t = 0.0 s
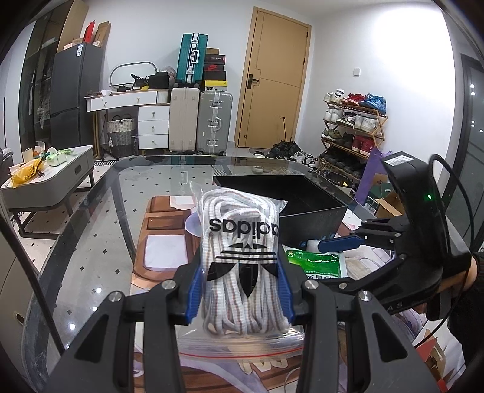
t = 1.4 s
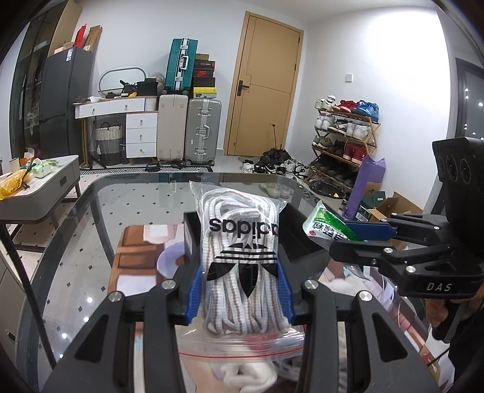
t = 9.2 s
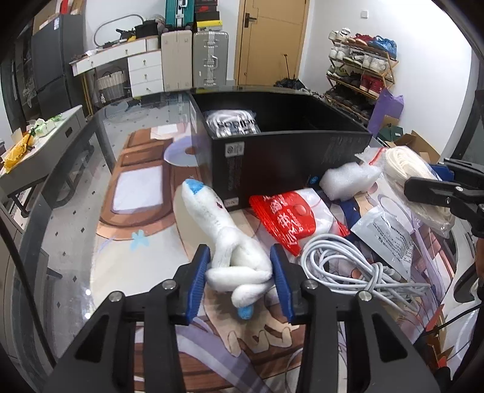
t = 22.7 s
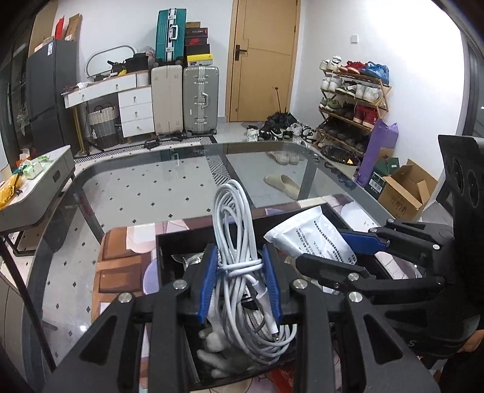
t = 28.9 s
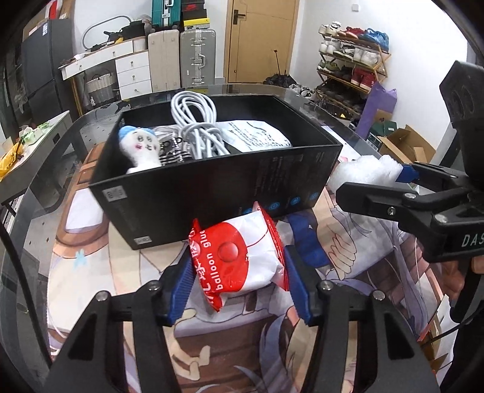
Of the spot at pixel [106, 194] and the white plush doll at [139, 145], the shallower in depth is the spot at pixel [106, 194].
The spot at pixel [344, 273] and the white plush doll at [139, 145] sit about 0.20 m from each other.
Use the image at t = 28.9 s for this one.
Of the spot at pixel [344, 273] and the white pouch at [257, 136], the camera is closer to the spot at pixel [344, 273].
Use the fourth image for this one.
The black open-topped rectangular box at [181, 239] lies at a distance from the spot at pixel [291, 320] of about 0.11 m.
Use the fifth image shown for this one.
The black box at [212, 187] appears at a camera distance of 0.11 m.
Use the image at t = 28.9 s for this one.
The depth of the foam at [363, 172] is 0.11 m.
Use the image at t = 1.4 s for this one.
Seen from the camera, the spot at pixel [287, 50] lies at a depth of 1.96 m.
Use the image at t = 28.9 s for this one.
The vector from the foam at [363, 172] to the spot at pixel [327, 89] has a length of 1.84 m.
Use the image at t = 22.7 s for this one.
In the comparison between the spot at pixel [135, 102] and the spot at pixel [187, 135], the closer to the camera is the spot at pixel [135, 102].
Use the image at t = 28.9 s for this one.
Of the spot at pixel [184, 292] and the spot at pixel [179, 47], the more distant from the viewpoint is the spot at pixel [179, 47].
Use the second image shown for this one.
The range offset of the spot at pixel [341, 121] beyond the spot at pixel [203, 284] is 1.38 m.
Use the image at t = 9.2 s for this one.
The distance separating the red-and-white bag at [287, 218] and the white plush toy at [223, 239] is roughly 0.05 m.
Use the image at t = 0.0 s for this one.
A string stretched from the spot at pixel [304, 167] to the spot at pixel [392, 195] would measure 1.02 m.
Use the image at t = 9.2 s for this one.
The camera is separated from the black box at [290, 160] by 0.14 m.
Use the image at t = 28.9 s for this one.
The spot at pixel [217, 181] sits 0.11 m from the camera.
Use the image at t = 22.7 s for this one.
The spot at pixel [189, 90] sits 1.48 m from the camera.
